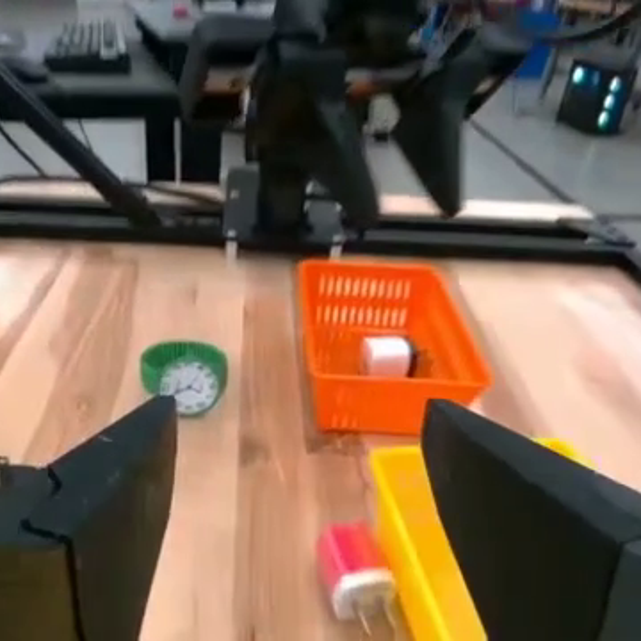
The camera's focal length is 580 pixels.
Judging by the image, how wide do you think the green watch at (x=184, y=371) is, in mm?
58 millimeters

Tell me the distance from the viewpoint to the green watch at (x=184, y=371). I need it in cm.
38.7 centimeters

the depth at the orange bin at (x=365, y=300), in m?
0.489 meters

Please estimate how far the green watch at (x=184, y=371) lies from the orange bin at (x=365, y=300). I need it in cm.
18.2 centimeters

